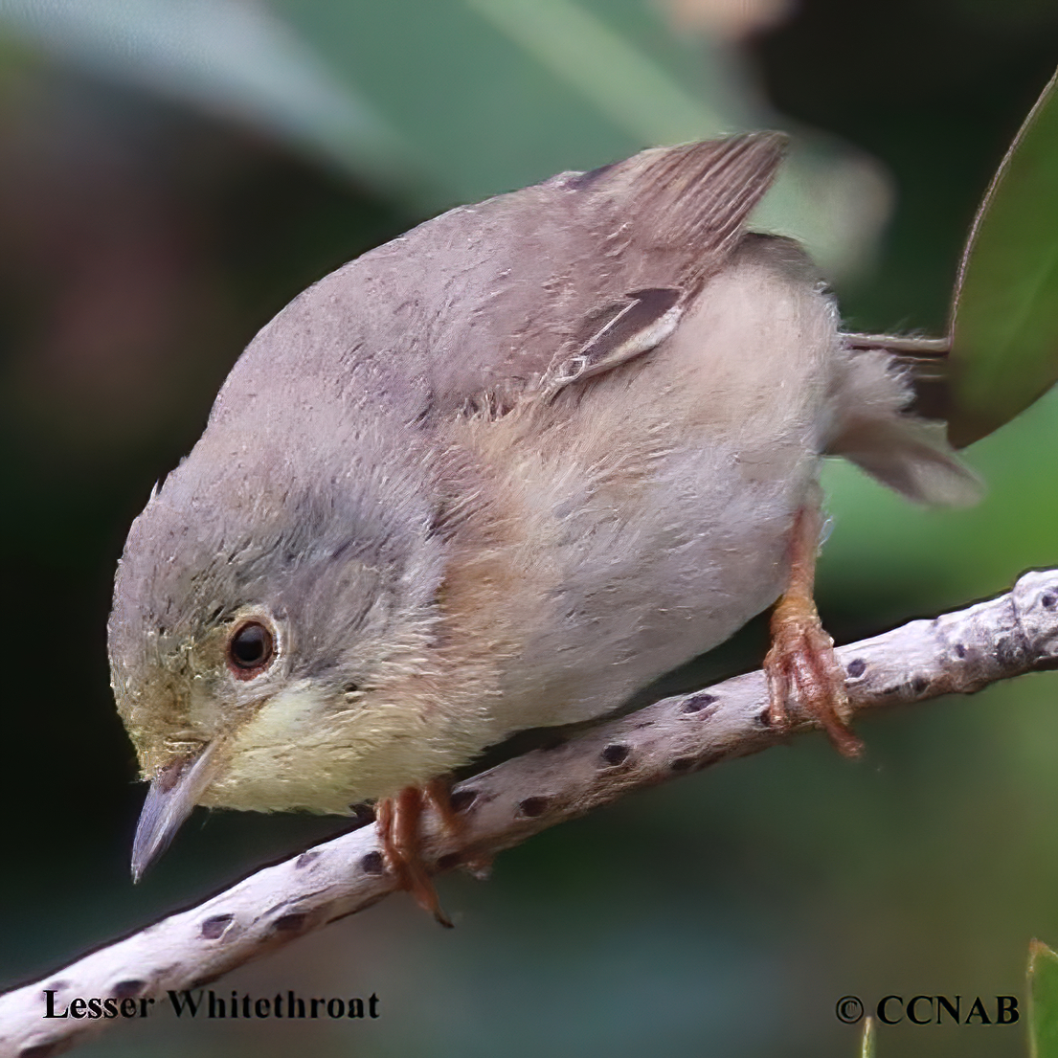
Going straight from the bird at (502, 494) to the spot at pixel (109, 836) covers 61 millimetres.
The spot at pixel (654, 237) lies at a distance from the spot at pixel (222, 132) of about 47 millimetres.
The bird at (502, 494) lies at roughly 177 millimetres from the camera.
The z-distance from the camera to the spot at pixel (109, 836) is 211 millimetres.
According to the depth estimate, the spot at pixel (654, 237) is 201 millimetres from the camera.
